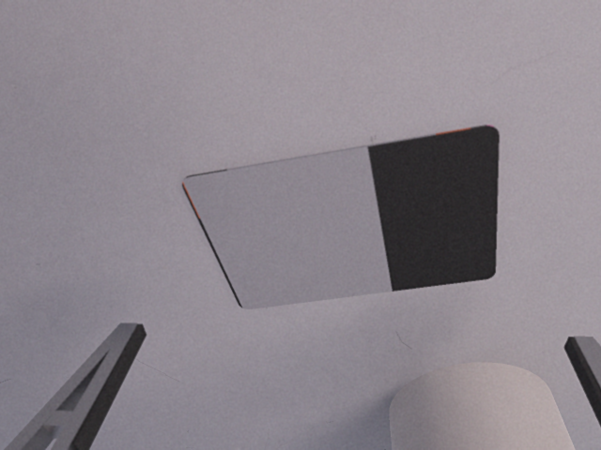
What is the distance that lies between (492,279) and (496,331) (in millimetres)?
26

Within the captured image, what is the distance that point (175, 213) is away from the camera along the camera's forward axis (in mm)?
132

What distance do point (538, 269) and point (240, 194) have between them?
0.313 feet

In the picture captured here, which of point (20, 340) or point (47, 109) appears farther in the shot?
point (20, 340)

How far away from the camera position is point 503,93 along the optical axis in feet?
0.333

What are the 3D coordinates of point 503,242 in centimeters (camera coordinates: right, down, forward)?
(6.2, 0.5, 12.8)

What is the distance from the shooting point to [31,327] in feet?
0.556

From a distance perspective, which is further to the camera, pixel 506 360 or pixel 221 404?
pixel 221 404

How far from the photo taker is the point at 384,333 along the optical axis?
0.515 ft

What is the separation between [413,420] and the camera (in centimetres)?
16.1

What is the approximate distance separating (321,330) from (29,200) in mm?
101

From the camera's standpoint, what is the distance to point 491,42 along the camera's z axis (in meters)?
0.095

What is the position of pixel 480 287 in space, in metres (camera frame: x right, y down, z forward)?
(0.060, 0.021, 0.140)

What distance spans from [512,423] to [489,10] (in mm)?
129

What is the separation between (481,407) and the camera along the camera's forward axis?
14.9cm

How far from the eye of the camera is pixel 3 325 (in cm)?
17.0

